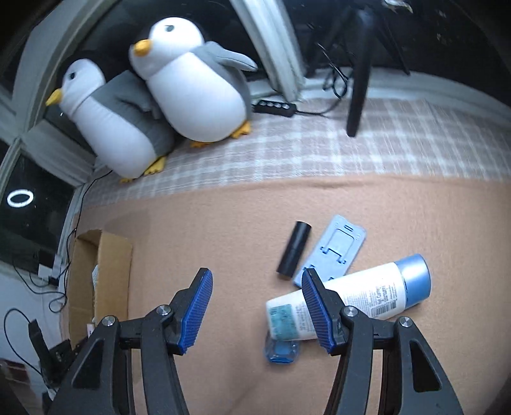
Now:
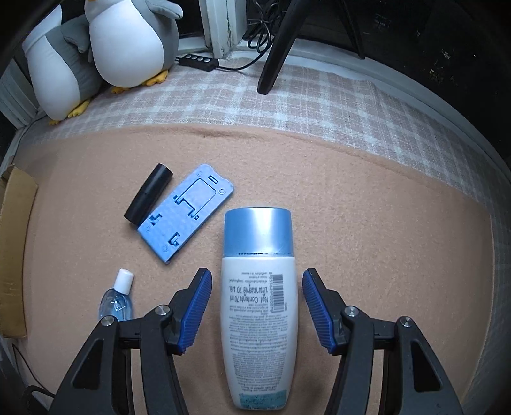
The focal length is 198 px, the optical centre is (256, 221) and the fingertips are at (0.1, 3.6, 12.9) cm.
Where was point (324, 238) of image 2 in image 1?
[431, 258]
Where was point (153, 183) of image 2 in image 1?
[299, 238]
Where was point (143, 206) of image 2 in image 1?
[294, 260]
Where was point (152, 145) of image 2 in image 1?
[276, 201]
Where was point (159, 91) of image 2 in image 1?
[252, 143]
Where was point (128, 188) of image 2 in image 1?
[266, 244]
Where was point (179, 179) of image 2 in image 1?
[316, 231]
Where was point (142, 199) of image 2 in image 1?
[292, 254]
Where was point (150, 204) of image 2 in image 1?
[299, 257]
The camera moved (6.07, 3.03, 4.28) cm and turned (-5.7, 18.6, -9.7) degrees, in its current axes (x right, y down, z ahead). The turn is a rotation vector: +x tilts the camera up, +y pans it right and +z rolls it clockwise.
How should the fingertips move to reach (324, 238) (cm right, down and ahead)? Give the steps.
In image 1: (431, 258)
Lens distortion: too large to triangulate
Estimated depth ≈ 14.1 cm
Right of the camera ≈ 5.1 cm
Down from the camera ≈ 1.3 cm
From the fingertips = (right, down, depth) − fingertips = (5.1, 1.3, 14.1) − (0.1, 3.6, 12.9) = (5.0, -2.3, 1.2) cm
Would the fingertips close on that exact spot? no
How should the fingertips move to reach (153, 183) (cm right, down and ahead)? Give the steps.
In image 1: (299, 238)
Lens distortion: too large to triangulate
Estimated depth ≈ 13.8 cm
Right of the camera ≈ -8.1 cm
Down from the camera ≈ -3.1 cm
From the fingertips = (right, down, depth) − fingertips = (-8.1, -3.1, 13.8) − (0.1, 3.6, 12.9) = (-8.2, -6.7, 0.9) cm
Would the fingertips close on that exact spot? no
